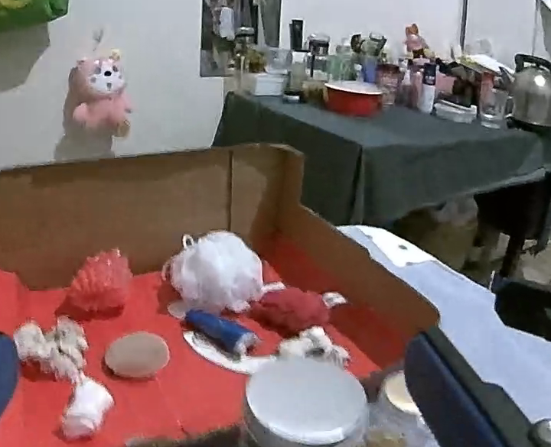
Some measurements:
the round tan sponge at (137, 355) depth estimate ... 37 cm.
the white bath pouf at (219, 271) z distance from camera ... 44 cm.
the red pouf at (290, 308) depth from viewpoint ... 43 cm.
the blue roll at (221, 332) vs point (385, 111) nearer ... The blue roll at (221, 332).
